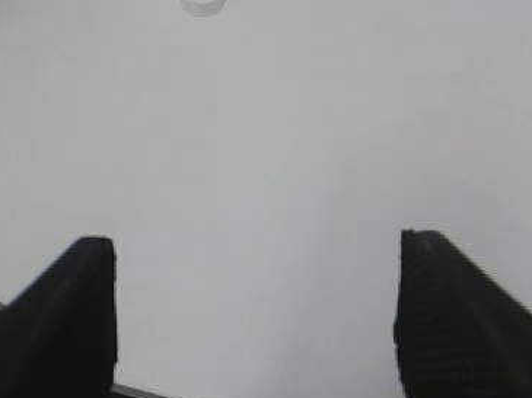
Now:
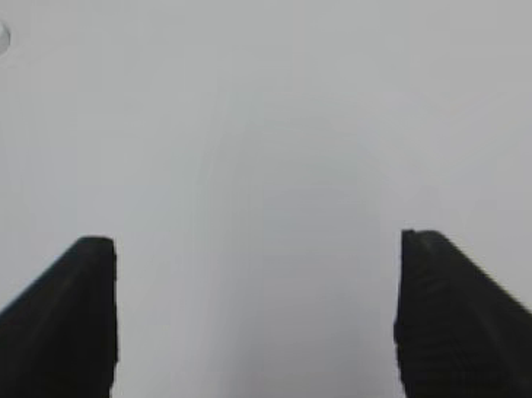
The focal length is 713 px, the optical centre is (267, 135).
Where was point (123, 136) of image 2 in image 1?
[303, 119]
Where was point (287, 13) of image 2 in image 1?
[497, 41]
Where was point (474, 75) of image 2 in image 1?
out of view
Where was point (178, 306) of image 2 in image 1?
[315, 296]
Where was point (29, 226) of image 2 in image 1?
[198, 178]
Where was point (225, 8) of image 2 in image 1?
[434, 21]
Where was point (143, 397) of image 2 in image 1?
[261, 370]
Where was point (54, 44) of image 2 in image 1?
[262, 17]
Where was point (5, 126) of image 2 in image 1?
[200, 81]
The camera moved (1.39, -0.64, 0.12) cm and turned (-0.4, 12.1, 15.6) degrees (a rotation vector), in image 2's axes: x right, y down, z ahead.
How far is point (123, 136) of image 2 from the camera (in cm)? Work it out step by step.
In image 1: (303, 119)
Lens distortion: small
With the camera's turn undone = (303, 119) rotated by (0.4, -12.1, -15.6) degrees = (147, 125)
Parallax in x = 147 - 123 = 24 px
Pixels from centre = 147 - 267 = -120 px
Depth = (focal length * move right - pixels from centre * move ahead) / parallax = (713 * 1.39 - (-120) * 0.12) / 24 = (991.07 - (-14.4)) / 24 = 1005.47 / 24 = 41.9 cm
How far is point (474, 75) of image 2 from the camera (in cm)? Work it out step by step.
In image 1: out of view, so can't triangulate
Depth ~ 44.9 cm
